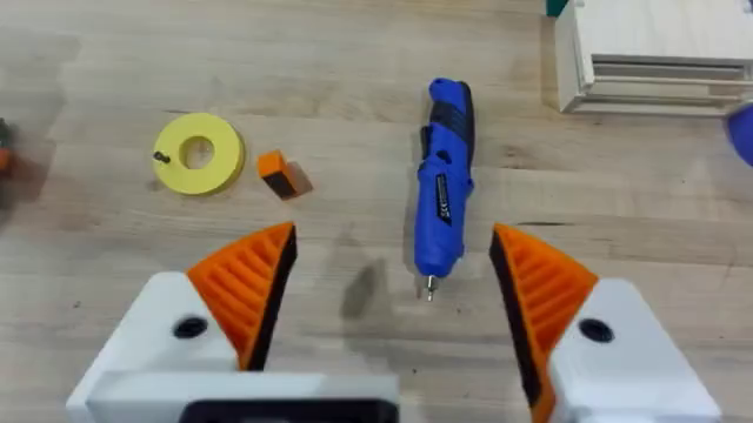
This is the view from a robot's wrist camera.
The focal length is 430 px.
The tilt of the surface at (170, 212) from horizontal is 0 deg.
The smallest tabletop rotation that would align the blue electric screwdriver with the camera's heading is 9 deg.
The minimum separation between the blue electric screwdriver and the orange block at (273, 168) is 11.5cm.
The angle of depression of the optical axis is 78 deg.
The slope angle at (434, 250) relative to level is 13 deg.
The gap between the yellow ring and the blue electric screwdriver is 17.8cm.
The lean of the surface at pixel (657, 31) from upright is 85 deg.
